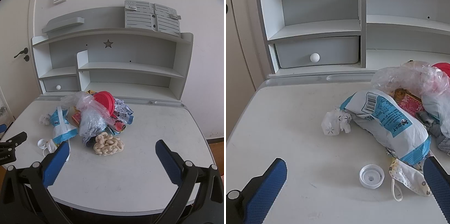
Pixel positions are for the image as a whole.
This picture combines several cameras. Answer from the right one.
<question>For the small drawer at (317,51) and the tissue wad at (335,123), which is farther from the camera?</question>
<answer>The small drawer</answer>
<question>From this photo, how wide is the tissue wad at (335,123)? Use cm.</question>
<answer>Roughly 4.3 centimeters</answer>
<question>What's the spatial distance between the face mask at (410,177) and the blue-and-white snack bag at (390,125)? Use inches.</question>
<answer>Roughly 2.8 inches</answer>
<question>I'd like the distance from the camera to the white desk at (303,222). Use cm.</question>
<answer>Roughly 16.6 centimeters</answer>
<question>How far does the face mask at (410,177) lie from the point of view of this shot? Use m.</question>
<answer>Roughly 0.190 meters</answer>
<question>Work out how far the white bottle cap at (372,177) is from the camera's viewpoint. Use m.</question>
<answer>Roughly 0.207 meters</answer>
